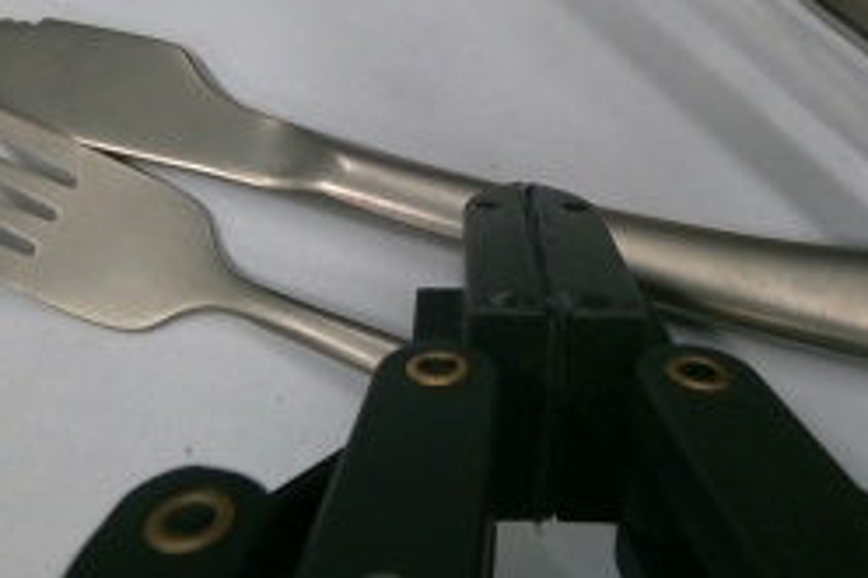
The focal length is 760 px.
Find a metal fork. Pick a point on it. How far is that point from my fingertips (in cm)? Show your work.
Where the fingertips would meet: at (507, 248), depth ~ 11.2 cm
Metal fork: at (99, 243), depth ~ 11.4 cm
Forward = object depth - fingertip depth = 11.4 - 11.2 = 0.2 cm
Right of the fingertips ~ -6.1 cm
Down from the fingertips ~ -0.1 cm
Total distance = sqrt(forward**2 + right**2 + down**2) = sqrt(0.2**2 + (-6.1)**2 + (-0.1)**2) = 6.1 cm
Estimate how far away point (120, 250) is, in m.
0.113
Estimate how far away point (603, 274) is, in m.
0.079
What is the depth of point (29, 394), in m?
0.107
